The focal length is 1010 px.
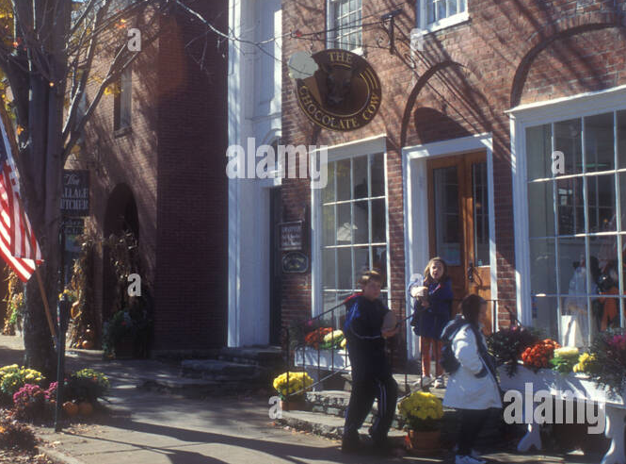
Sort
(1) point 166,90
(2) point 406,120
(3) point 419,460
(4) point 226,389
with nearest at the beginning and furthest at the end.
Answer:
(3) point 419,460, (2) point 406,120, (4) point 226,389, (1) point 166,90

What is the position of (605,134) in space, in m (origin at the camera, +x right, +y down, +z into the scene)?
(2.87, -0.96, 10.01)

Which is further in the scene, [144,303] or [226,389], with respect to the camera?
[144,303]

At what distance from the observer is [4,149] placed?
39.7 ft

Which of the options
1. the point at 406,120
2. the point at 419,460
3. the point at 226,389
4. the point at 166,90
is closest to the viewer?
the point at 419,460

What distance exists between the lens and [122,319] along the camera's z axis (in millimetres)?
19878

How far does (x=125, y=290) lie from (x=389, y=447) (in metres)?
11.6

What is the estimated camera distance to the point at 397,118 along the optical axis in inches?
506

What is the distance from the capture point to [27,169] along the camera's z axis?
13.0 m

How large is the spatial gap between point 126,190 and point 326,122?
1065 cm

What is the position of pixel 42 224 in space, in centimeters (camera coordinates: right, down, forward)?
(-350, -9, 1297)

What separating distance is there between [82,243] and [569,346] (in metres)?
14.7

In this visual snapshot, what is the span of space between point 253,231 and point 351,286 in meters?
3.73

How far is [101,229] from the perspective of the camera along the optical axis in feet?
74.4

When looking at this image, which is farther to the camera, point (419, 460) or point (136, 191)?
point (136, 191)

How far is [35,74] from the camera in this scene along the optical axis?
514 inches

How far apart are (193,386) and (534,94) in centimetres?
720

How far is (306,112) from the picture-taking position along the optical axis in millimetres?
12372

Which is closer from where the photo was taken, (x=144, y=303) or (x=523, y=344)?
(x=523, y=344)

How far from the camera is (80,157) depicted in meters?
24.3

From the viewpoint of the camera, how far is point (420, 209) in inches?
495

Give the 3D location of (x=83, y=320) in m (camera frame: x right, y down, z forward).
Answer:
(-5.09, 1.95, 22.23)

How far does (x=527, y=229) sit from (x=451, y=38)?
2.65 metres
